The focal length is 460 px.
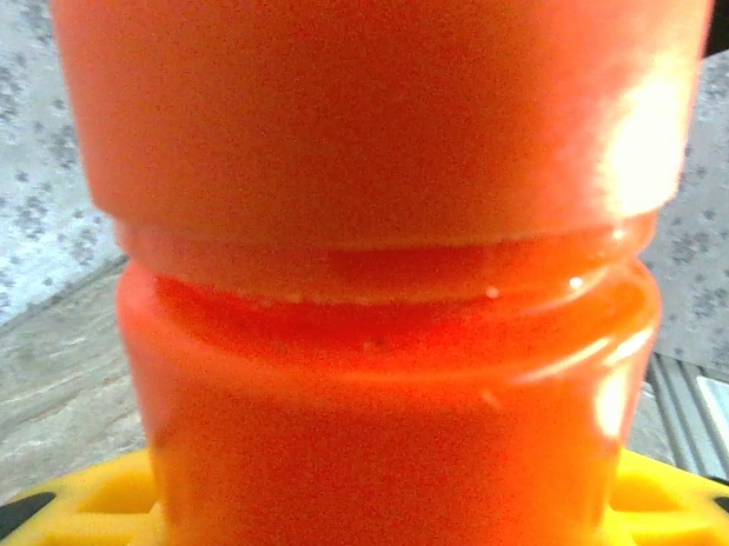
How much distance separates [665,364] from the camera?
0.631 m

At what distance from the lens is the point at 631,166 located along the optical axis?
0.047 meters

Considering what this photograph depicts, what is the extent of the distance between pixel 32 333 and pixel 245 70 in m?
0.576

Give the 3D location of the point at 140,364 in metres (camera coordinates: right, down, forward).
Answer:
(-0.026, 0.011, 0.054)

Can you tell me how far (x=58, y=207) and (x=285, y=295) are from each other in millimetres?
600

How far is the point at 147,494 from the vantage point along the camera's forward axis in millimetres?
71

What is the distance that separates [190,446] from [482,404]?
0.107 ft

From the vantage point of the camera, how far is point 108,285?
1.924ft

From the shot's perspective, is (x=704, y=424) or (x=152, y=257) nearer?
(x=152, y=257)

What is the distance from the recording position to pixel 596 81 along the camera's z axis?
0.041 m

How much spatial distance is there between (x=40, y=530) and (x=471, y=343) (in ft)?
0.185

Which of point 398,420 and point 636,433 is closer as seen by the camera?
point 398,420

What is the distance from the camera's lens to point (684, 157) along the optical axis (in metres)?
0.506

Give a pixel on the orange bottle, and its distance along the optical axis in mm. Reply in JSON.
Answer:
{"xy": [391, 287], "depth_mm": 47}

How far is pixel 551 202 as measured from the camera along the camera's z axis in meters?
0.046

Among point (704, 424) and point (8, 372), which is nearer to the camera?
point (8, 372)

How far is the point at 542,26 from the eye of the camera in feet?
0.126

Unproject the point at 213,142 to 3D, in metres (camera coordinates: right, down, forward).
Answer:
(-0.014, -0.012, 0.043)
